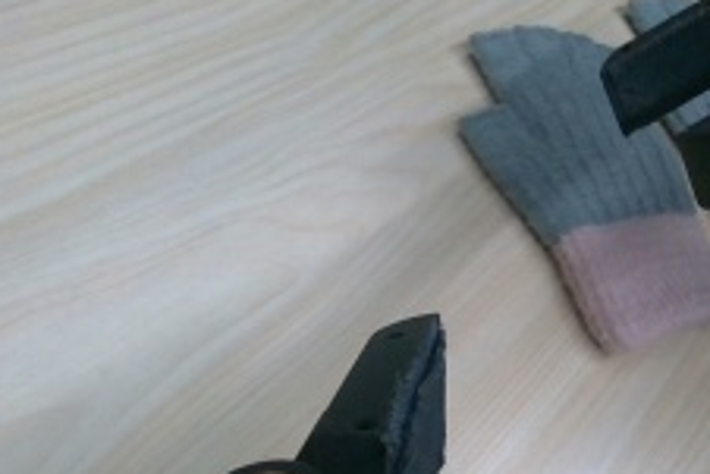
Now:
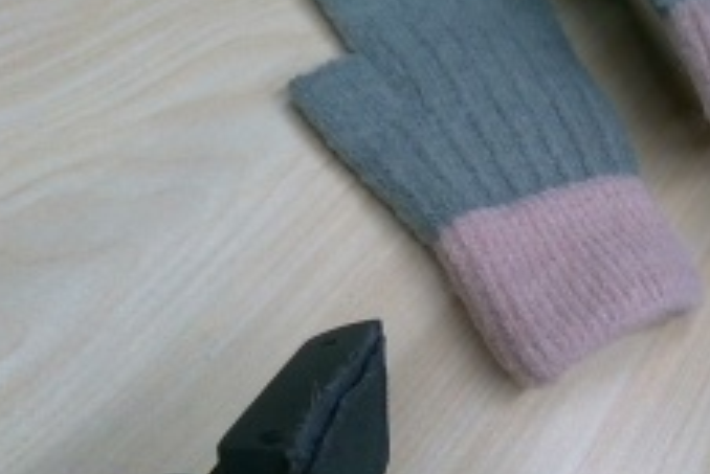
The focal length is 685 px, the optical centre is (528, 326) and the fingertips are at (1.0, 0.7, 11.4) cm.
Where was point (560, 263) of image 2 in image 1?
[642, 270]
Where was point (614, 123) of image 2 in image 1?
[678, 176]
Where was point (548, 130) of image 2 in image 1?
[633, 174]
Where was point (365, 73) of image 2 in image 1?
[511, 118]
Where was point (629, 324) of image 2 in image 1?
[687, 319]
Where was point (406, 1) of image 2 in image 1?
[538, 68]
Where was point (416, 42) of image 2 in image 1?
[544, 99]
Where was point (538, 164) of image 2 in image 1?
[627, 198]
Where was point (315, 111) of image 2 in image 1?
[477, 142]
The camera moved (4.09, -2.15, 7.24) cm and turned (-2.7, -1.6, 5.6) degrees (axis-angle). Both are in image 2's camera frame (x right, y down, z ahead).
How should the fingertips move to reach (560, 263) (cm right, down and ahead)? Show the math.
In image 1: (642, 270)
Lens distortion: small
Without the rotation = (642, 270) rotated by (2.7, 1.6, -5.6) degrees = (655, 225)
Disparity in x = 655 − 560 = 95 px
Pixels from centre = 655 − 528 = 127 px
Depth = (focal length × move right − pixels from centre × move ahead) ÷ disparity = (685 × 4.09 − 127 × 7.24) ÷ 95 = (2801.65 − 919.48) ÷ 95 = 1882.17 ÷ 95 = 19.8 cm
Right of the camera = (x − centre x) × depth ÷ focal length = (560 − 528) × 19.8 ÷ 685 = 0.9 cm
Down from the camera = (y − centre y) × depth ÷ focal length = (263 − 326) × 19.8 ÷ 685 = -1.8 cm
Offset = (right, down, depth) − fingertips = (0.9, -1.8, 19.8) − (1.0, 0.7, 11.4) = (-0.1, -2.5, 8.4) cm
Would closing now pinch that exact spot? no
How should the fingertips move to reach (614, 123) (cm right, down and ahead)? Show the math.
In image 1: (678, 176)
Lens distortion: small
Without the rotation = (678, 176) rotated by (2.7, 1.6, -5.6) degrees = (683, 126)
Disparity in x = 683 − 614 = 69 px
Pixels from centre = 683 − 528 = 155 px
Depth = (focal length × move right − pixels from centre × move ahead) ÷ disparity = (685 × 4.09 − 155 × 7.24) ÷ 69 = (2801.65 − 1122.2) ÷ 69 = 1679.45 ÷ 69 = 24.3 cm
Right of the camera = (x − centre x) × depth ÷ focal length = (614 − 528) × 24.3 ÷ 685 = 3.1 cm
Down from the camera = (y − centre y) × depth ÷ focal length = (123 − 326) × 24.3 ÷ 685 = -7.2 cm
Offset = (right, down, depth) − fingertips = (3.1, -7.2, 24.3) − (1.0, 0.7, 11.4) = (2.1, -7.9, 12.9) cm
Would closing now pinch that exact spot? no
